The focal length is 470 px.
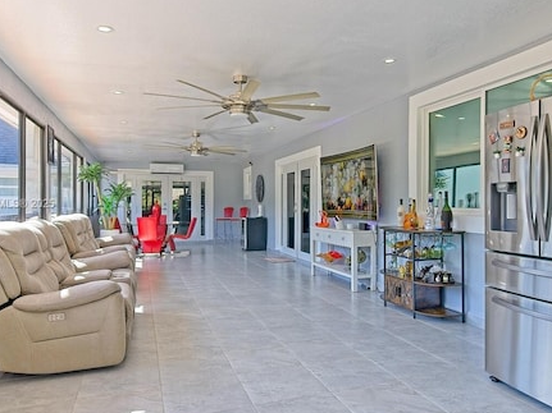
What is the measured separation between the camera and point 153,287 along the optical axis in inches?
250

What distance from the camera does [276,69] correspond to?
14.4ft

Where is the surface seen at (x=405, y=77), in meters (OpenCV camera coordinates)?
(1.31, -1.30, 4.67)

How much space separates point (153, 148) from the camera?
35.4 ft

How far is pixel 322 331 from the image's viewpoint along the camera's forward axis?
411 cm

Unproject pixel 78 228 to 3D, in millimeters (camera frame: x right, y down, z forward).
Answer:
(-2520, 279, 6201)

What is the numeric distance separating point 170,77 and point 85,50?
92cm

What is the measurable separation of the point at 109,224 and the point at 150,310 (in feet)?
17.3

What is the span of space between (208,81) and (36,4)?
1910 mm

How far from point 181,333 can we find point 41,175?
3.11m

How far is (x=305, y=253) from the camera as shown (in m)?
8.99

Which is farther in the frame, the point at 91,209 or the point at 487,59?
the point at 91,209

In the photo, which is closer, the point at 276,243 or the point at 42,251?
the point at 42,251

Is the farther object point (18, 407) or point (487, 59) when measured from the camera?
point (487, 59)

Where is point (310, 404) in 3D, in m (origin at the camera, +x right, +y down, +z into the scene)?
(0.20, 1.11, 2.63)

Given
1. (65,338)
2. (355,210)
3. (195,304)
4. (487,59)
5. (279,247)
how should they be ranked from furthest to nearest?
(279,247) > (355,210) > (195,304) > (487,59) > (65,338)

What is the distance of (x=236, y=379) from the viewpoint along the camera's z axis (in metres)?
3.04

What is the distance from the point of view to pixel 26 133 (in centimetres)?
541

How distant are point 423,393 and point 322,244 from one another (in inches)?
206

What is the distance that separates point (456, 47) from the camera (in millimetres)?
3742

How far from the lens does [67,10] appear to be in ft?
10.3

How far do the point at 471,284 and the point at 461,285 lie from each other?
0.10 meters

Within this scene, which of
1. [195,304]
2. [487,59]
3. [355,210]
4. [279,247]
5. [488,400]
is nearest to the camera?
[488,400]
